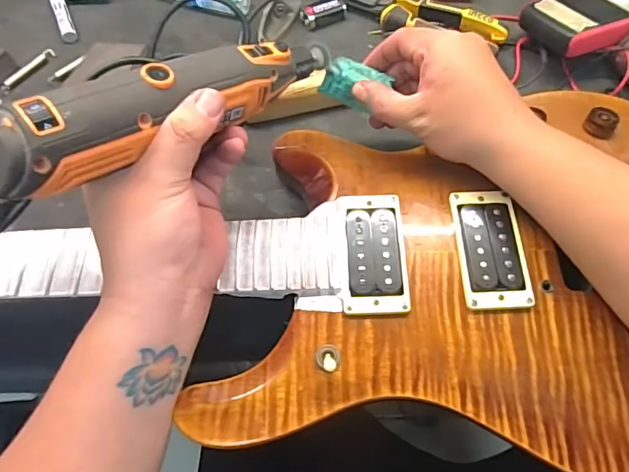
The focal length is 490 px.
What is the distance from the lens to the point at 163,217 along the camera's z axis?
0.912 ft

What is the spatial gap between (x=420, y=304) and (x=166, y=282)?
169 millimetres

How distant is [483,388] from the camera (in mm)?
321

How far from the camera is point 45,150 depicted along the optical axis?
0.247 metres

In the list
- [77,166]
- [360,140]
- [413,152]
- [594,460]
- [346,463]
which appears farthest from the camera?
[346,463]

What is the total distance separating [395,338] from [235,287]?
11.6 cm

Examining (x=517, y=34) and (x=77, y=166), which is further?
(x=517, y=34)

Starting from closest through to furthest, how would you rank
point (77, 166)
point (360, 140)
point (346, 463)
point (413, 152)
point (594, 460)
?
point (77, 166)
point (594, 460)
point (413, 152)
point (360, 140)
point (346, 463)

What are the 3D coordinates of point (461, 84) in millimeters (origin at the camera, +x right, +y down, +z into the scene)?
(103, -107, 331)

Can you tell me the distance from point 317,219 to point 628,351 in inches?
9.10

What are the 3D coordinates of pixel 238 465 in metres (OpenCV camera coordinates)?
(-0.079, 0.241, 0.529)

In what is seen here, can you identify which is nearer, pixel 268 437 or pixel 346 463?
pixel 268 437

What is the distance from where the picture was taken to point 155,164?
278 millimetres

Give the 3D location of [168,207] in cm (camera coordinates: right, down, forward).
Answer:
(-8.2, -1.7, 27.9)

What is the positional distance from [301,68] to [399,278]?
172 millimetres

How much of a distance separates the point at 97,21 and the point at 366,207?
1.352 ft

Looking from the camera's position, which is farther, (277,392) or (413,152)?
(413,152)

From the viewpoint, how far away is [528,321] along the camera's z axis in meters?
0.330

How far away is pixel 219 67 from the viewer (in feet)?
1.001

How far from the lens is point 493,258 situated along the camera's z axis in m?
0.342

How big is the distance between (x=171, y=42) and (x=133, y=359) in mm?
390

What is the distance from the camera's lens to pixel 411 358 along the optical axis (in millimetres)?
329

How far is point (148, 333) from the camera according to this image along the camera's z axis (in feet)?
0.942
